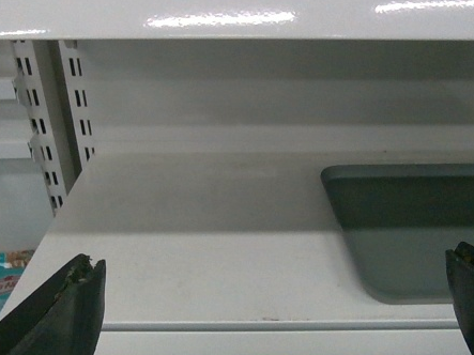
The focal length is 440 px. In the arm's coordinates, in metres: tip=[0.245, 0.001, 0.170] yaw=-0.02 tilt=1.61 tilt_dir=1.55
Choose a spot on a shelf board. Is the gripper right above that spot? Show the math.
Shelf board: pixel (343, 11)
Spot straight below the gripper: below the image
Error right in the image ≈ 0.053 m
Error up in the image ≈ 0.174 m
Image right, in the arm's axes = (cos(yaw), sin(yaw)) = (cos(-0.02), sin(-0.02)) = (1.000, -0.020)
Image up, in the arm's axes = (-sin(yaw), cos(yaw)) = (0.020, 1.000)
Move = error right × image right + error up × image up = 0.053 × (1.000, -0.020) + 0.174 × (0.020, 1.000) = (0.056, 0.173) m
New position = tip + move = (0.245, 0.001) + (0.056, 0.173) = (0.301, 0.174) m
Length of the move = √(0.056² + 0.173²) = 0.182 m
Lined up (within 0.02 m)? 0.182 ≥ 0.02, so no
